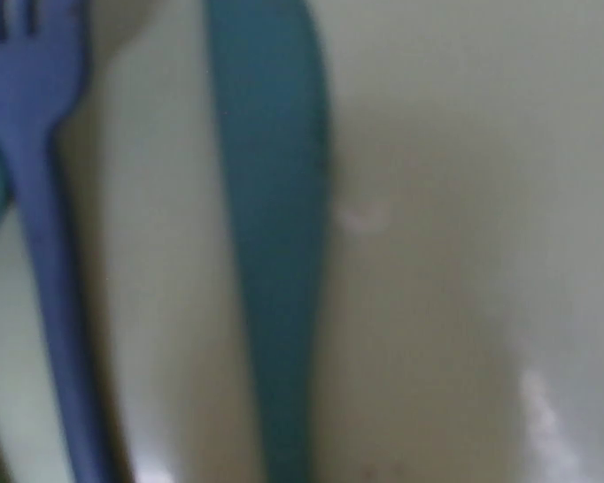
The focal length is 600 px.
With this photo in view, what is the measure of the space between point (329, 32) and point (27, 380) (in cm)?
6.7

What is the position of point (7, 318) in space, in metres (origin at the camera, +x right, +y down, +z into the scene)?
(-0.045, 0.011, 0.081)

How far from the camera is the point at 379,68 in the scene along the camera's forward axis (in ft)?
0.226

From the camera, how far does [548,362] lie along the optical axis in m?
0.073

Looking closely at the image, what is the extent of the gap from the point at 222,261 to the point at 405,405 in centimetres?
3.1

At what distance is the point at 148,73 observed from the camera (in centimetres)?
7.2

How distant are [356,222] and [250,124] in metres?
0.018

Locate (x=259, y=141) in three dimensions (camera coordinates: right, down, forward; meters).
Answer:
(-0.005, -0.012, 0.071)

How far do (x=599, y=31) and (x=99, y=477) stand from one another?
0.306 feet

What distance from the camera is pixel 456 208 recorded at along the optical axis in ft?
0.232

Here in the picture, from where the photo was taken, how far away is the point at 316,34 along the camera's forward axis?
0.226 ft

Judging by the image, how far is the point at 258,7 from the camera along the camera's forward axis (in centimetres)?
6.8

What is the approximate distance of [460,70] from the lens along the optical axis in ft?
0.222

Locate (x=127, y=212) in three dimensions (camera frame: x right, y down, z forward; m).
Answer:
(-0.023, -0.004, 0.076)

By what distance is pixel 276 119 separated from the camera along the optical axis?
70mm

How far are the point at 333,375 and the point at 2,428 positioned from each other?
0.057m

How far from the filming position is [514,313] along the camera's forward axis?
72 millimetres
